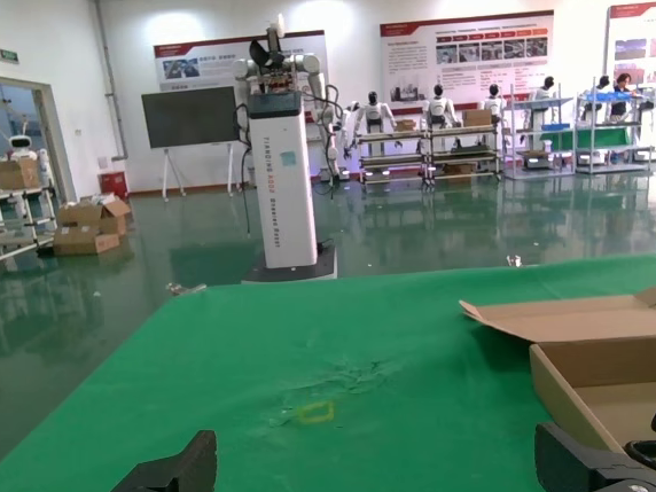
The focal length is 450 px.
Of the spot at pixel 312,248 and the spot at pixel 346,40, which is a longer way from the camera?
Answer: The spot at pixel 346,40.
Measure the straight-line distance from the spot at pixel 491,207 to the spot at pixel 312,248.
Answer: Approximately 7.8 feet.
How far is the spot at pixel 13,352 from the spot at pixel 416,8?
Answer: Approximately 20.4 feet.
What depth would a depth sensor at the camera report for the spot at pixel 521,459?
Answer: Approximately 1.3 feet.
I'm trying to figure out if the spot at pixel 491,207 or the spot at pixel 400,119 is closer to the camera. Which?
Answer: The spot at pixel 491,207.
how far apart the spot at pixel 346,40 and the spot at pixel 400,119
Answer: Approximately 4.5 feet.
